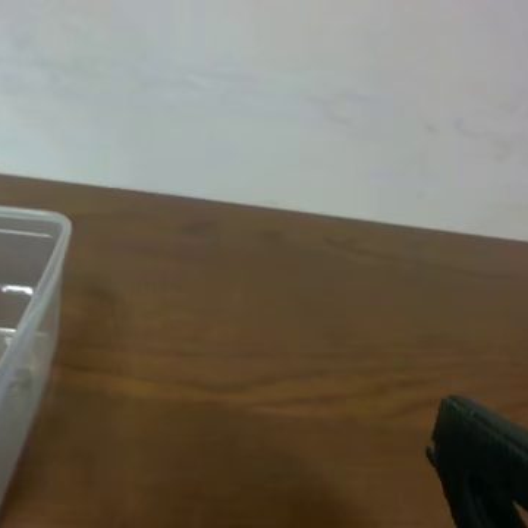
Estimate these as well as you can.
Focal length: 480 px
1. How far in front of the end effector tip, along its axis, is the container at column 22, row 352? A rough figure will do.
approx. 11 centimetres
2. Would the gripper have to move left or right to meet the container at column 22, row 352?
left
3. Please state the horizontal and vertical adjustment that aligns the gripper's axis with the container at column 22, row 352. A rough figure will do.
8 centimetres to the left, then 6 centimetres down
